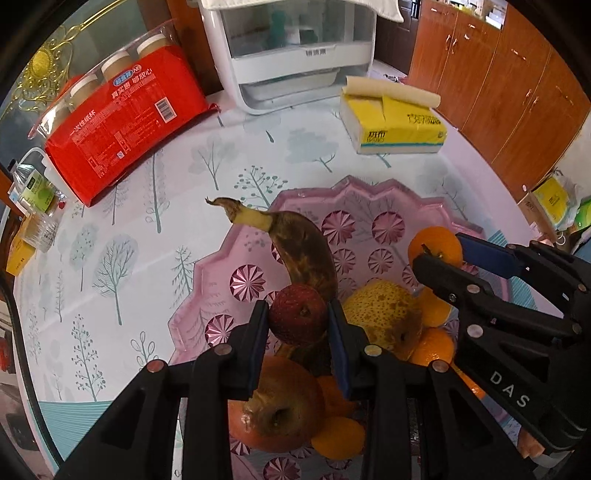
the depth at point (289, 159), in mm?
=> 272
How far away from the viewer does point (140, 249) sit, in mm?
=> 237
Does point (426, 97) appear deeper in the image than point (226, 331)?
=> Yes
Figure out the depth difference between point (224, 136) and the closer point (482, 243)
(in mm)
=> 195
